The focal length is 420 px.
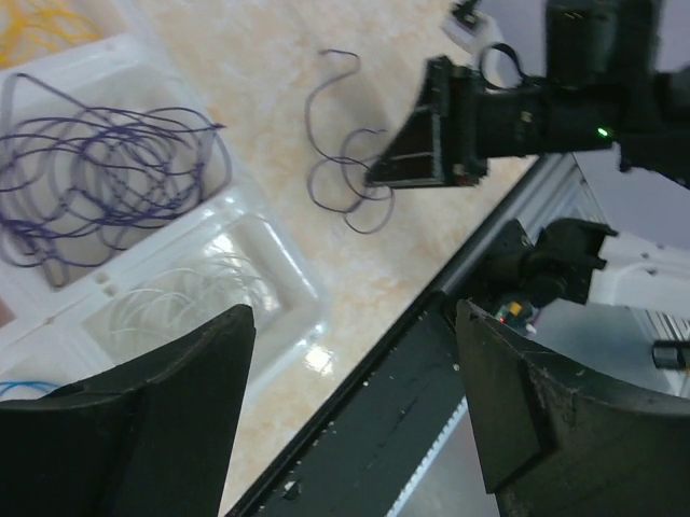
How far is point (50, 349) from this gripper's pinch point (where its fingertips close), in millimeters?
194

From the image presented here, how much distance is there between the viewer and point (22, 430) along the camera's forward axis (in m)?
0.05

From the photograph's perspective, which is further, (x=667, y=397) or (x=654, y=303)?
(x=654, y=303)

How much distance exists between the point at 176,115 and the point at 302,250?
16.4 cm

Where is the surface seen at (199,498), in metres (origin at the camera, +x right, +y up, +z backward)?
(-0.035, -0.056, -0.098)

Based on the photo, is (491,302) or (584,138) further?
(491,302)

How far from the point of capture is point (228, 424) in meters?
0.12

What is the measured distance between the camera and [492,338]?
107mm

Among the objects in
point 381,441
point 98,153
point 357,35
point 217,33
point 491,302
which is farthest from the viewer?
point 491,302

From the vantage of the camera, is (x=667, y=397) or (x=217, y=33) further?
(x=217, y=33)

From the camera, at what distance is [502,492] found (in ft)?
0.33

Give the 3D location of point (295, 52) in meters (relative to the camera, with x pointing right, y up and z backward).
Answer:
(-0.058, 0.218, -0.441)

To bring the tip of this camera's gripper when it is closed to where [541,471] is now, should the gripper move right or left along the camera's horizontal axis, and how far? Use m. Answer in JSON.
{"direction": "right", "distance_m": 0.036}

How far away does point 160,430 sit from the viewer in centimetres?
7.9

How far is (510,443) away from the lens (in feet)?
0.31

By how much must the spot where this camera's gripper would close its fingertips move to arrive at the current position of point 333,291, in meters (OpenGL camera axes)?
(-0.018, -0.014, -0.283)

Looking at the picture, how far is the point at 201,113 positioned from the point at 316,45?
7.30 inches

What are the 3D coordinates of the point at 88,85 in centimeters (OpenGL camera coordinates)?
(-16.8, 11.1, -26.7)

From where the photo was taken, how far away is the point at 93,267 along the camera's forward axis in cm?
31.4

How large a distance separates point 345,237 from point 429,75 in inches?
7.11

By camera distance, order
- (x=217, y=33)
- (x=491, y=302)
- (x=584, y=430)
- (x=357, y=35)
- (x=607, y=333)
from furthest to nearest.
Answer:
(x=607, y=333) → (x=491, y=302) → (x=357, y=35) → (x=217, y=33) → (x=584, y=430)

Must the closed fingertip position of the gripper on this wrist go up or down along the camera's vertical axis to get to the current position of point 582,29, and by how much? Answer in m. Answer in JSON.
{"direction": "up", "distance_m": 0.169}

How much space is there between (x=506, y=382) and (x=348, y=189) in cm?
37.7

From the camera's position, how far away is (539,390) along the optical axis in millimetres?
80

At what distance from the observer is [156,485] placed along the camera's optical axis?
0.08 metres

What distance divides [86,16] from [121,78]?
0.10 m

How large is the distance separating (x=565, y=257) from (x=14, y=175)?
1.561 feet
